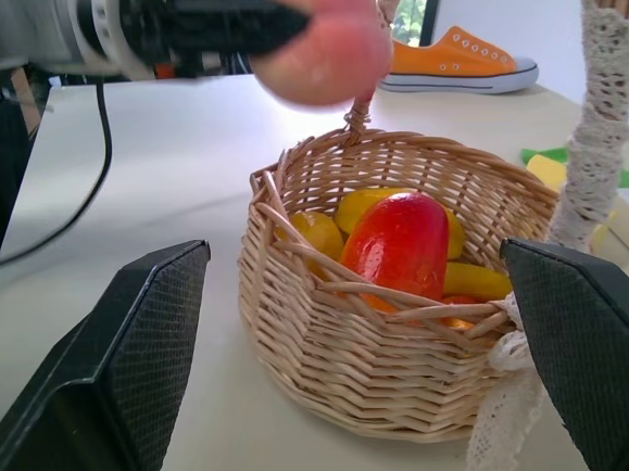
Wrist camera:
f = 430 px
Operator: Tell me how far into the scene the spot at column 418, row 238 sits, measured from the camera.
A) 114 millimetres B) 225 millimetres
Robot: B)
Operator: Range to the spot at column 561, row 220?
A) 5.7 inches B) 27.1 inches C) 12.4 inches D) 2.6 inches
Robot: A)
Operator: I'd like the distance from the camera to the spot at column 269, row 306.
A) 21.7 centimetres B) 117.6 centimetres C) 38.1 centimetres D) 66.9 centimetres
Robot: A)
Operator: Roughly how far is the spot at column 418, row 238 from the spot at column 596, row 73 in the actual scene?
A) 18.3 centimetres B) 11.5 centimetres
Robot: B)
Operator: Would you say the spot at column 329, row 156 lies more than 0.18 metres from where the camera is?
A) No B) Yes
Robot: B)
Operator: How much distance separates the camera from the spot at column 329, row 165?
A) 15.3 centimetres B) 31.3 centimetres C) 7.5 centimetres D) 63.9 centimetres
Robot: B)
